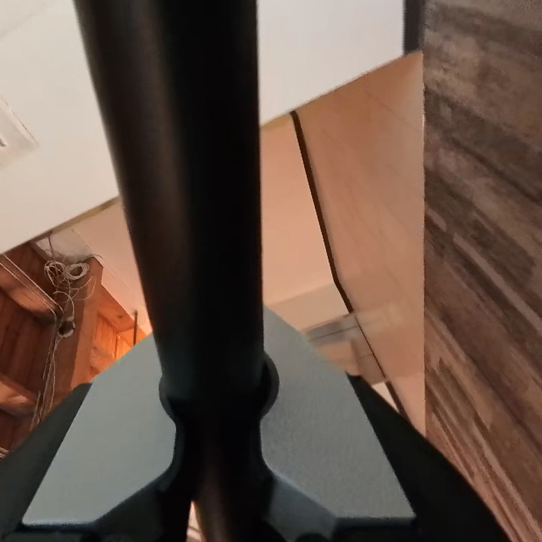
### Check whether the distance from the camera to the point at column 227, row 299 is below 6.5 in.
Yes

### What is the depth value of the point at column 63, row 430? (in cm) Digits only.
7.1

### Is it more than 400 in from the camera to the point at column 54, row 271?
No

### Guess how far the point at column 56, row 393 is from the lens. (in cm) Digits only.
316.8

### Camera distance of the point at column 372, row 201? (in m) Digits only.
2.721

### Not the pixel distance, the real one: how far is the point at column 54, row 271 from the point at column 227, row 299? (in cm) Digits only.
511.1

